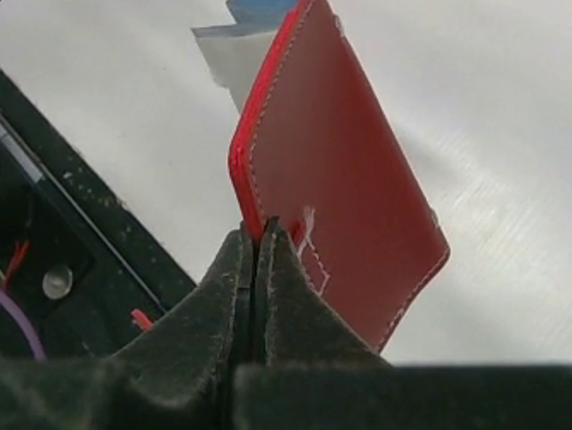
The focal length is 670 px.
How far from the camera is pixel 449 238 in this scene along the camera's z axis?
45.6 cm

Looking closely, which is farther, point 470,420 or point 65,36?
point 65,36

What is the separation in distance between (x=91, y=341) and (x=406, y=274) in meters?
0.39

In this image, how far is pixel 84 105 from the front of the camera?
618 mm

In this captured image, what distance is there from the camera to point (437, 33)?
498 mm

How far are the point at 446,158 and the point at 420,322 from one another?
11.5cm

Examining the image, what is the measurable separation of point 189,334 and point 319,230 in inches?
3.26

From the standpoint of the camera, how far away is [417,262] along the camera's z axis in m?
0.22

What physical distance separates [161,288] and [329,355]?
1.524 feet

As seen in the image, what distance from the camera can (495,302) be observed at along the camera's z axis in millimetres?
434

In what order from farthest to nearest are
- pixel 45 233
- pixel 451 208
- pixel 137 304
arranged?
1. pixel 45 233
2. pixel 137 304
3. pixel 451 208

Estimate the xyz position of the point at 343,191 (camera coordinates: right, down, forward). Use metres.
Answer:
(0.015, -0.007, 0.181)

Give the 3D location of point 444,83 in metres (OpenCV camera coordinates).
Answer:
(0.116, -0.097, 0.485)

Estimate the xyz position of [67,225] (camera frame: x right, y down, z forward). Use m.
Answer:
(-0.187, 0.008, 0.579)

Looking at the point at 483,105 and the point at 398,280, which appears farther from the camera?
the point at 483,105

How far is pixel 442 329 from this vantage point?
17.40 inches

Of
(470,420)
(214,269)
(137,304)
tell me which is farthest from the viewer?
(137,304)

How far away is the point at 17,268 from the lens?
58.5 cm

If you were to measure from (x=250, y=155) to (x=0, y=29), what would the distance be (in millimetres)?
655

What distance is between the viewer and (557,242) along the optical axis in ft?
1.41

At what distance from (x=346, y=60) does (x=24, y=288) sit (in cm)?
47.1

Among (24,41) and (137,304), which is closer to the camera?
(137,304)

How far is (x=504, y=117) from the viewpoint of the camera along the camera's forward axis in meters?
0.46
